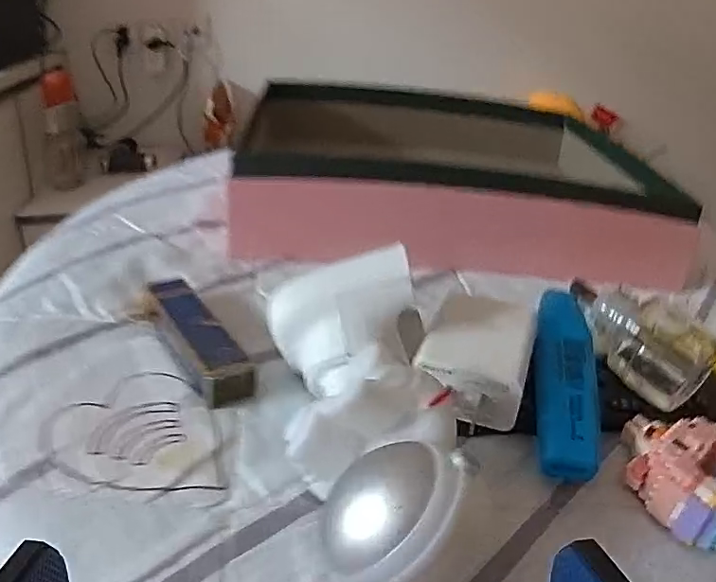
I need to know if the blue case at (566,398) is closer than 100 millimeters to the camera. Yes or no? No
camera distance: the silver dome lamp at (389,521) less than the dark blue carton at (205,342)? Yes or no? Yes
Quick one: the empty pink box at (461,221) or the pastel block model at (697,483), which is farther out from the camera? The empty pink box
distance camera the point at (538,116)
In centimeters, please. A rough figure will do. 51 centimeters
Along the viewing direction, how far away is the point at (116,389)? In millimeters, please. 205 millimeters
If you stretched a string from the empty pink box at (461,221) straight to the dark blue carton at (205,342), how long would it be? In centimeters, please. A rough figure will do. 16 centimeters
